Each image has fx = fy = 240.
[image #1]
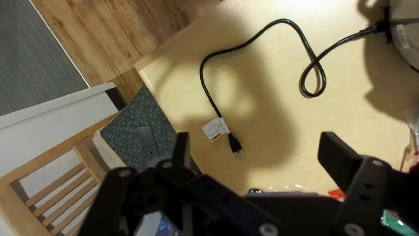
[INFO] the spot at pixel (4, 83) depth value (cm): 170.7
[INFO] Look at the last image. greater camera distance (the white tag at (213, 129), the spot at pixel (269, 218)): white tag at (213, 129)
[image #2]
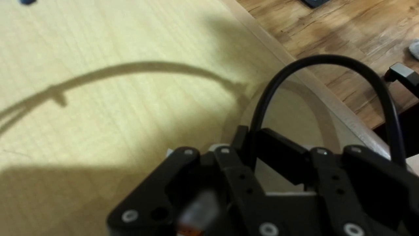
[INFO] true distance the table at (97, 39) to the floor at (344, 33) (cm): 147.8
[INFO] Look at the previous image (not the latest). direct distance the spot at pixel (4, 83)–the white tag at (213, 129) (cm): 185.2
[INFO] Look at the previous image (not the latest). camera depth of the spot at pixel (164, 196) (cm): 11.5
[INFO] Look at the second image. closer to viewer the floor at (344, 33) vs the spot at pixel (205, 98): spot at pixel (205, 98)
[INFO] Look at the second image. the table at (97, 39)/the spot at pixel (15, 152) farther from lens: table at (97, 39)
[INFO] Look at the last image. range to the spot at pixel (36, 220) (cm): 14.4
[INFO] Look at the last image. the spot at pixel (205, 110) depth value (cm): 18.7
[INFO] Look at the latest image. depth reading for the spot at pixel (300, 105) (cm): 19.7
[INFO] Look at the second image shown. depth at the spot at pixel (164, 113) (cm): 18.3
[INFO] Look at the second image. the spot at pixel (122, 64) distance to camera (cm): 20.0
